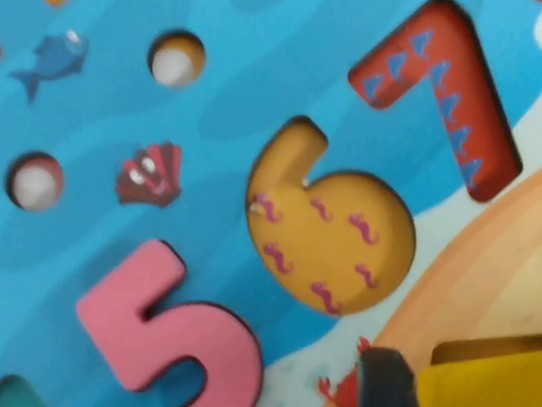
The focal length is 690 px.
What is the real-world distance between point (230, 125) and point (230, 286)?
3.3 centimetres

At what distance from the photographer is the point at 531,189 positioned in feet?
0.45

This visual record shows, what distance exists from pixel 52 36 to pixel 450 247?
0.09 m

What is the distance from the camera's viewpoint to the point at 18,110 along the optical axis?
14.7 centimetres

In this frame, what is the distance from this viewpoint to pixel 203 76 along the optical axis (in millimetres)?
145

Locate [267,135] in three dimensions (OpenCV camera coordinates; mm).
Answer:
(-1, -14, 142)

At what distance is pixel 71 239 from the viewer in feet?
0.46

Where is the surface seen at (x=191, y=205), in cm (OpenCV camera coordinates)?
(-1.6, 0.0, 14.0)

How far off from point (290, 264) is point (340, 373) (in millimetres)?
23

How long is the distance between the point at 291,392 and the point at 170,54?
0.243 ft

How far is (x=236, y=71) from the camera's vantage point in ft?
0.47

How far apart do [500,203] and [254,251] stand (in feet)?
0.16

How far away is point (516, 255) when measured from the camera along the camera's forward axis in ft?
0.44

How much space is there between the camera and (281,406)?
0.430 feet

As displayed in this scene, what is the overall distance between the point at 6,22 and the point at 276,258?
77 mm

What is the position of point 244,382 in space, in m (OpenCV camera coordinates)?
(-0.005, 0.032, 0.126)

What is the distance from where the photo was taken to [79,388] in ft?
0.44

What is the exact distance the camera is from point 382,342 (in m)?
0.13
